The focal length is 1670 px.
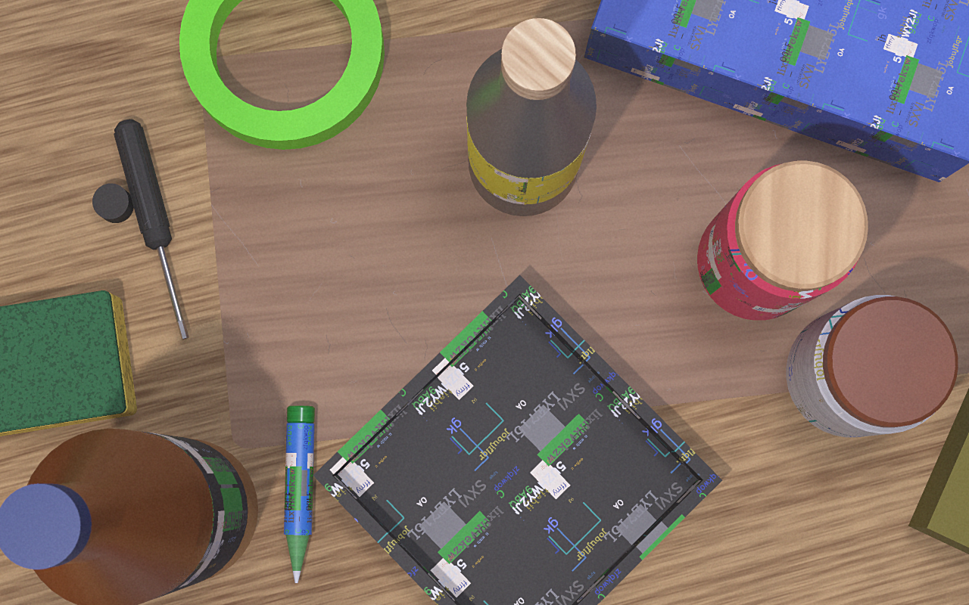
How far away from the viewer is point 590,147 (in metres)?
0.91

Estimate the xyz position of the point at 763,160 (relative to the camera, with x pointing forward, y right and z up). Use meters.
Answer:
(0.908, 0.152, 0.077)

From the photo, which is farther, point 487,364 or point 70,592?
point 487,364

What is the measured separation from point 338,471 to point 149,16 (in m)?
0.27

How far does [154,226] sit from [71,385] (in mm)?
95

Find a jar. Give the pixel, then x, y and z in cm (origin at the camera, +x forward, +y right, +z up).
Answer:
[783,240], at (76.7, 13.7, 2.8)

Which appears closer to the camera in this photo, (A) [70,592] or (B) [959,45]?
(A) [70,592]

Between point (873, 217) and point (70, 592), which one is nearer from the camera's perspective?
point (70, 592)

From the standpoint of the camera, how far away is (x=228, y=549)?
31.86 inches

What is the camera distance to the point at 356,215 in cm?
90.4

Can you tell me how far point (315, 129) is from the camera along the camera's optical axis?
88.4cm

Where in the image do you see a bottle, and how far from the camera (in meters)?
[529, 119], 0.728 meters

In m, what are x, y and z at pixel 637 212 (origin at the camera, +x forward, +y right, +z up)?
(0.905, 0.083, 0.049)

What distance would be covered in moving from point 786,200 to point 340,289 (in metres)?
0.26

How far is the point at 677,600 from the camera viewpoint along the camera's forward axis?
884mm

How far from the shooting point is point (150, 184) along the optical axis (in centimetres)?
89.2

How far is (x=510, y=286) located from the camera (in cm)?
87.2

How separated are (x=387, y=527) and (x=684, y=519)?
0.518 feet

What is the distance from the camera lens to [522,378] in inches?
35.11
